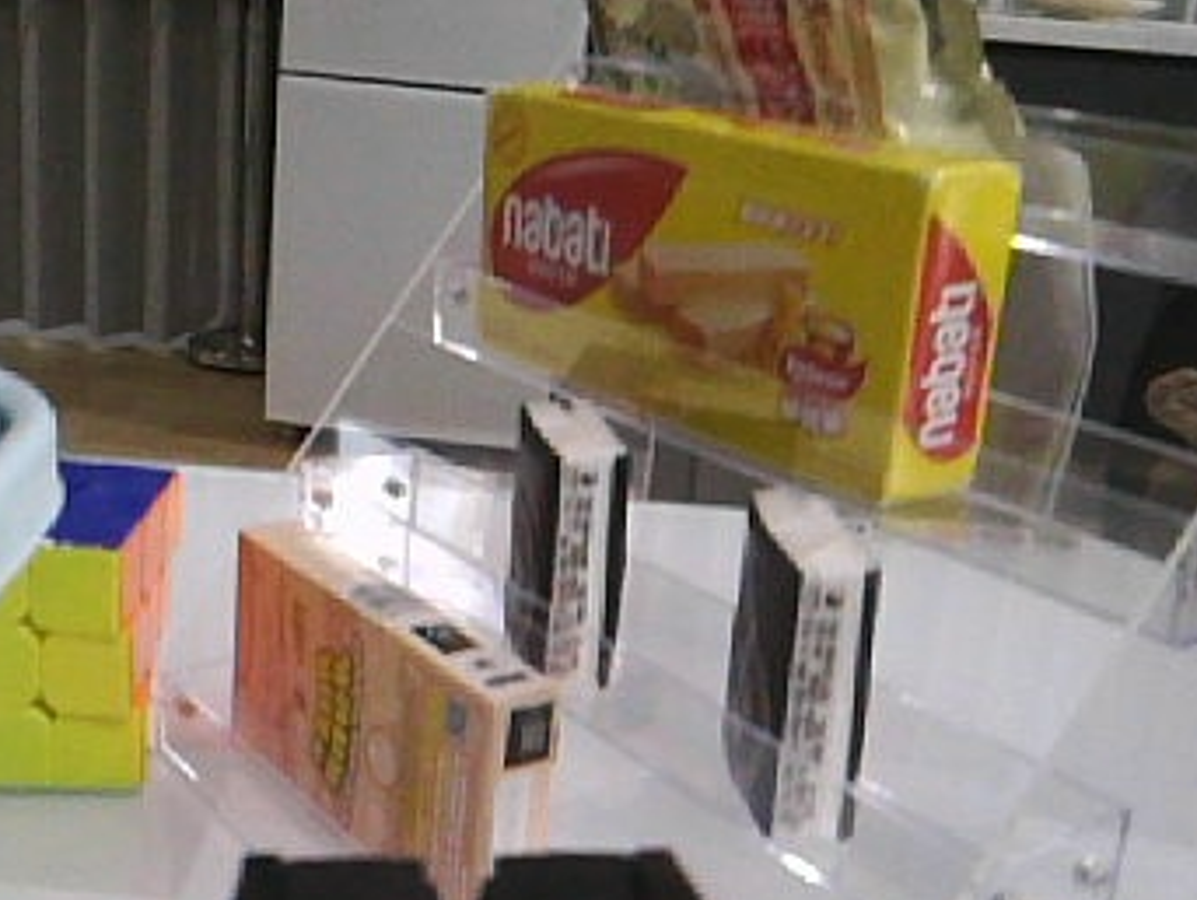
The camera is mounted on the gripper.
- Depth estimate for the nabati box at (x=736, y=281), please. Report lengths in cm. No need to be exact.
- About 50 cm
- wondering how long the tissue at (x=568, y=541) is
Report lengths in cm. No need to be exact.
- About 8 cm
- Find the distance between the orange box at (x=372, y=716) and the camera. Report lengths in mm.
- About 531 mm
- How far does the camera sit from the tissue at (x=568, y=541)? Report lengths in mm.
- About 499 mm
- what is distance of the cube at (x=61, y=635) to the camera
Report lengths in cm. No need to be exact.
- About 56 cm
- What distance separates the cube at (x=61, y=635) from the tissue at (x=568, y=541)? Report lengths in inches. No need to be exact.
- About 7 in
